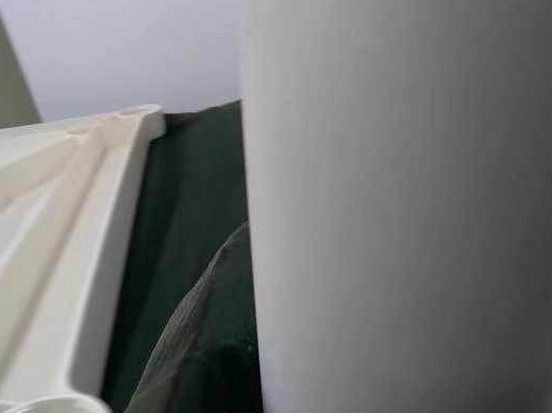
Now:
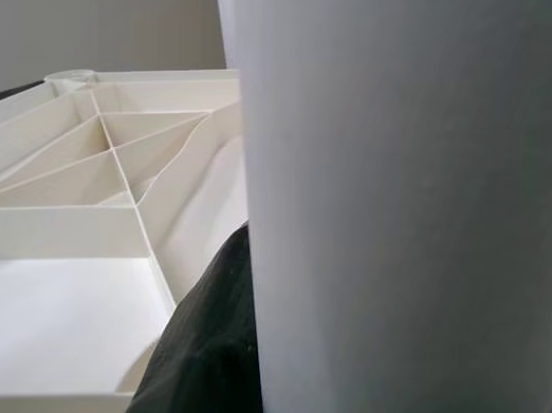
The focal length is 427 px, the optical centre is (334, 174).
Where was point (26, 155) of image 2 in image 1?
out of view
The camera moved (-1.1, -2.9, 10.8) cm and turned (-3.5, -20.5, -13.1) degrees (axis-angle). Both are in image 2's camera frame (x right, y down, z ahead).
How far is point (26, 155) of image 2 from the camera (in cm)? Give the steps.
Same point in image 1: out of view, so can't triangulate
Depth ≈ 32.2 cm
